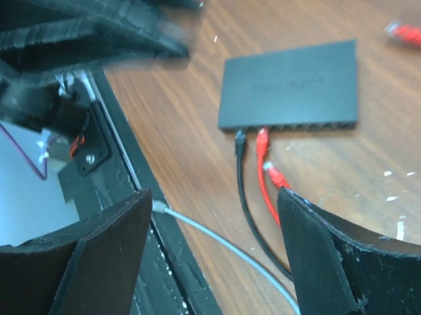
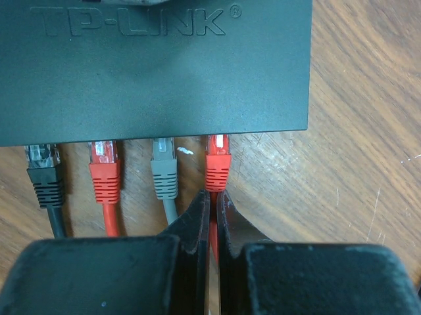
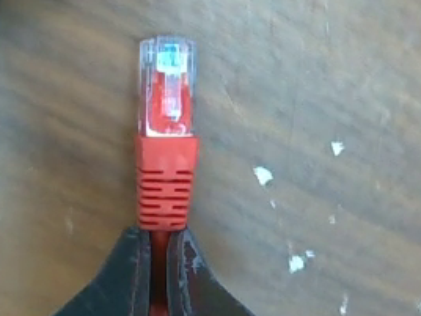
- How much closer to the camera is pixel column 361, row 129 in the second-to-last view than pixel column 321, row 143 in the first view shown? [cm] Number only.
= 13.9
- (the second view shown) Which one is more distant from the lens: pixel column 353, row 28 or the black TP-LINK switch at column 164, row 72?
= pixel column 353, row 28
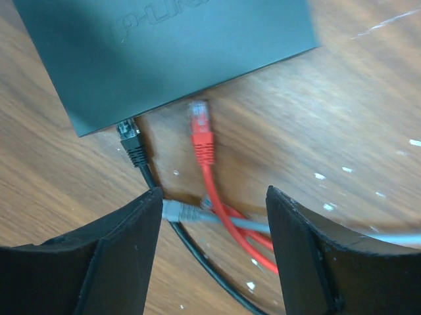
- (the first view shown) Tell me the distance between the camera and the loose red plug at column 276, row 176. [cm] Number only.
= 29.8
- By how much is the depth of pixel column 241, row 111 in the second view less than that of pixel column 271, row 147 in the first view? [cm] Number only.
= 19.9
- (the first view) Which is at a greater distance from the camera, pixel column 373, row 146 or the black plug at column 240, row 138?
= black plug at column 240, row 138
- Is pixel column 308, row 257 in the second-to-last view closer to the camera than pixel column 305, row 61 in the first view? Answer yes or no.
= yes
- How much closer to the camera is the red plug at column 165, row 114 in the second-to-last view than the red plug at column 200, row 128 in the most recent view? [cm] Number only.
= 3.9
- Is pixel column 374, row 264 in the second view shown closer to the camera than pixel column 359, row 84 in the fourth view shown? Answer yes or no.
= yes
